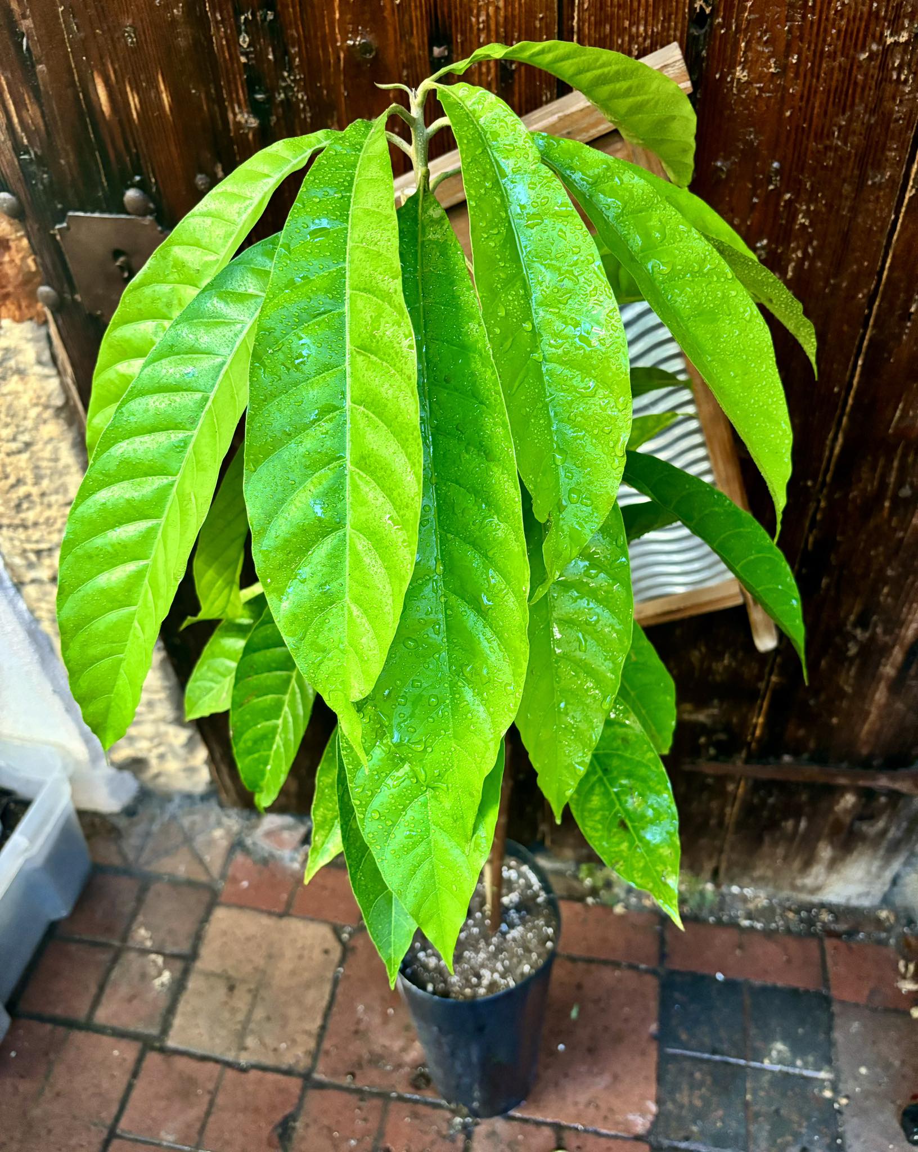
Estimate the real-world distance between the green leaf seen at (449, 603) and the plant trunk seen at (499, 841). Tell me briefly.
Just about 36.2 cm.
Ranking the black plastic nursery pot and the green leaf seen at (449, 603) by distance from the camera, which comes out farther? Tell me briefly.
The black plastic nursery pot is farther.
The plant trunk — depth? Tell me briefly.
I'd estimate 89.7 cm.
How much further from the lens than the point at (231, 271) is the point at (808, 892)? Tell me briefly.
by 55.6 cm
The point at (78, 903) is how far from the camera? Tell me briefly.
120.1 cm, roughly.
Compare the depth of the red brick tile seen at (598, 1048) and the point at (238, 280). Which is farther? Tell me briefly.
My answer is the red brick tile seen at (598, 1048).
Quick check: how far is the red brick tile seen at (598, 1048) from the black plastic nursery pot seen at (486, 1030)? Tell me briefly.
My estimate is 17.9 cm.
